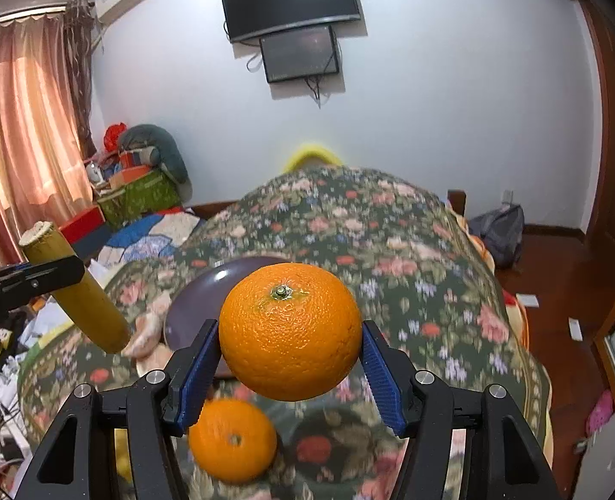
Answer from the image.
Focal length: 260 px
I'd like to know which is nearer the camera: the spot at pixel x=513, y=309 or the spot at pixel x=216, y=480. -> The spot at pixel x=216, y=480
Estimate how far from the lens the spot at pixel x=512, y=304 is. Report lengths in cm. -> Around 35.0 cm
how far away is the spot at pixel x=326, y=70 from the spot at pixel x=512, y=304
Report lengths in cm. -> Around 130.2 cm
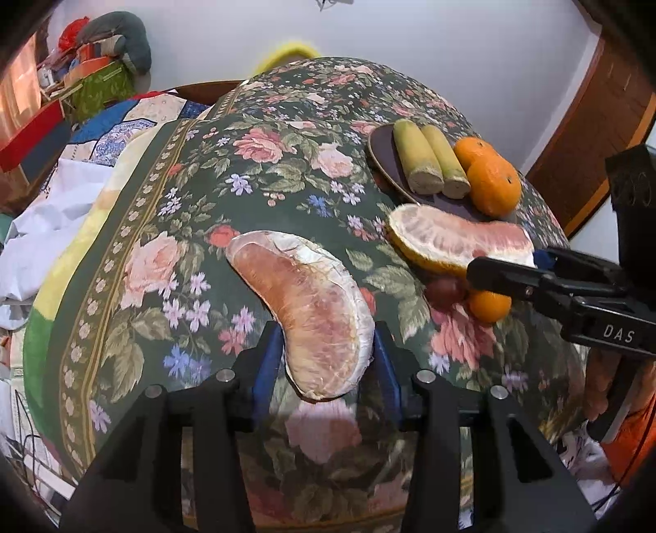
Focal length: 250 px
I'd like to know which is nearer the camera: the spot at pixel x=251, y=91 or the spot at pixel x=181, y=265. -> The spot at pixel x=181, y=265
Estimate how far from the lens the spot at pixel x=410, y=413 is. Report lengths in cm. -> Around 6.4 cm
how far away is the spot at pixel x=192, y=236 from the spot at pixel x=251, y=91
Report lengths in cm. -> Around 47.8 cm
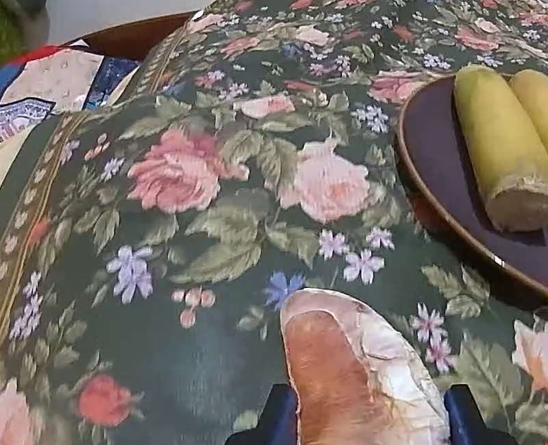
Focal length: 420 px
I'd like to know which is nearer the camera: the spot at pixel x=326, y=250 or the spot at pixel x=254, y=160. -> The spot at pixel x=326, y=250
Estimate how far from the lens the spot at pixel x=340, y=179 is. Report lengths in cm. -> Around 19.3 cm
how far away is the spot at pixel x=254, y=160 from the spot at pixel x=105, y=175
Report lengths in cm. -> Around 7.6 cm
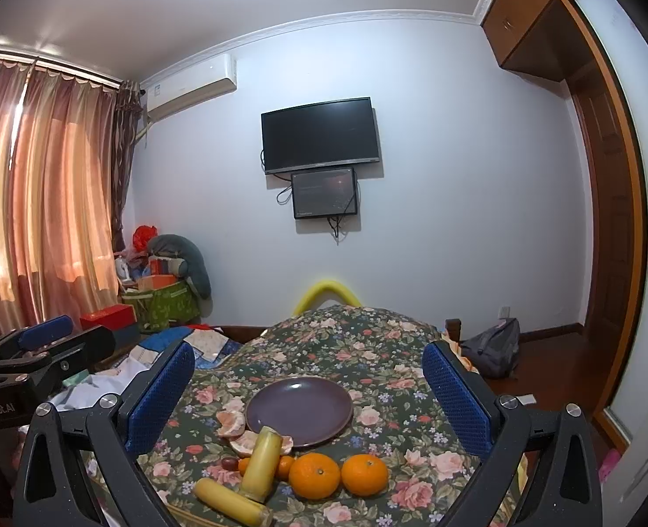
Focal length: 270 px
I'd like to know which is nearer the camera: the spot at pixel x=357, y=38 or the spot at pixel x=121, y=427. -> The spot at pixel x=121, y=427
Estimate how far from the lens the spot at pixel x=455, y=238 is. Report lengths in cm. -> Around 159.2 cm
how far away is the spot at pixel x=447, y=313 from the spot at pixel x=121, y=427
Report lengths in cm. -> Around 187.0 cm
